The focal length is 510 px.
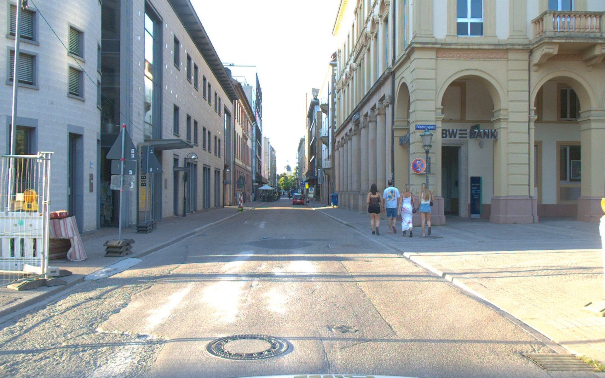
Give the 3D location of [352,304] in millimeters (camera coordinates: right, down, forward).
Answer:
(599, 1493, 6722)

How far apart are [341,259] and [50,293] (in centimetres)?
574

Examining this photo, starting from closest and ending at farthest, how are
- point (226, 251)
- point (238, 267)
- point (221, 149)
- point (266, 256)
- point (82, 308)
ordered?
1. point (82, 308)
2. point (238, 267)
3. point (266, 256)
4. point (226, 251)
5. point (221, 149)

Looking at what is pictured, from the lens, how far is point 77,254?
1086cm

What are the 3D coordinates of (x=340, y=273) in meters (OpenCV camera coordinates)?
(0.60, 1.51, 9.18)

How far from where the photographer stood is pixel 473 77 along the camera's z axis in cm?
2163

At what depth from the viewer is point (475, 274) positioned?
8845mm

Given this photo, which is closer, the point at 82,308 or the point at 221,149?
the point at 82,308

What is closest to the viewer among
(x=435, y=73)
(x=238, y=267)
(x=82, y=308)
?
(x=82, y=308)

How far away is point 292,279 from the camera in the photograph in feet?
28.1

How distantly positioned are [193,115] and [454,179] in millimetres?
16899

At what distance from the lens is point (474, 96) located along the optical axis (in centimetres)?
2521

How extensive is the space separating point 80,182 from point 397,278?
11.9 metres

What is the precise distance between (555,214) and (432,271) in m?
18.6

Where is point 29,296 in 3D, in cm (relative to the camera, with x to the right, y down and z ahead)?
(-403, 153, 738)

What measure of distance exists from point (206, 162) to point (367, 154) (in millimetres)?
12503

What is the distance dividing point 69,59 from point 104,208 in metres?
7.83

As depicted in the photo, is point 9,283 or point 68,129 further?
point 68,129

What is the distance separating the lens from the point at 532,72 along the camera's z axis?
2118 centimetres

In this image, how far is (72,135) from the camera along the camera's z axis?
16.3 m

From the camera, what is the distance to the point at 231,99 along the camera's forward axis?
5734 centimetres

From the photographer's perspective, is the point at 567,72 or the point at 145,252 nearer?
the point at 145,252

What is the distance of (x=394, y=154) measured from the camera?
2486cm
